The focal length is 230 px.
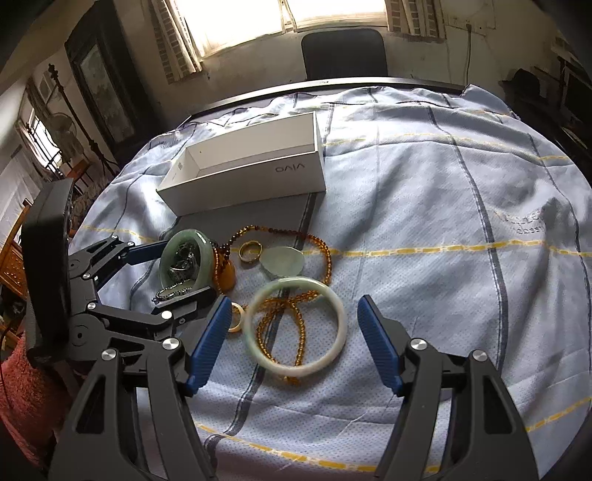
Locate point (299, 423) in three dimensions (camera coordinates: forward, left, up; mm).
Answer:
(105, -4, -108)

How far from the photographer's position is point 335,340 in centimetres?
13.3

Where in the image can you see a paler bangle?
[296, 327]

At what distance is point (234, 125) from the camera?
412 millimetres

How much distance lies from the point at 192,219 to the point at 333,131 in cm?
22.5

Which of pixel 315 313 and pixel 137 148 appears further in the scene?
pixel 137 148

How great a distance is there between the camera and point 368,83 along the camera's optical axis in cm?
41.3

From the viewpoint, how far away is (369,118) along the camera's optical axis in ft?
0.997

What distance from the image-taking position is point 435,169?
18.6cm

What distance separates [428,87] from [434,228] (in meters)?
0.453

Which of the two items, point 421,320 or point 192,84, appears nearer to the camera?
point 421,320

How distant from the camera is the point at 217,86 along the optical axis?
3.734 ft

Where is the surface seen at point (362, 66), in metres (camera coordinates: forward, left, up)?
(0.854, -0.349, 0.889)

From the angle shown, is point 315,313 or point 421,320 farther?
point 315,313

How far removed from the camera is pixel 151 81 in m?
1.059

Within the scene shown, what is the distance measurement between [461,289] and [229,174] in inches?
8.55

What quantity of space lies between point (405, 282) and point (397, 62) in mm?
1288

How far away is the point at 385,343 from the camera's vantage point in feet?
0.251
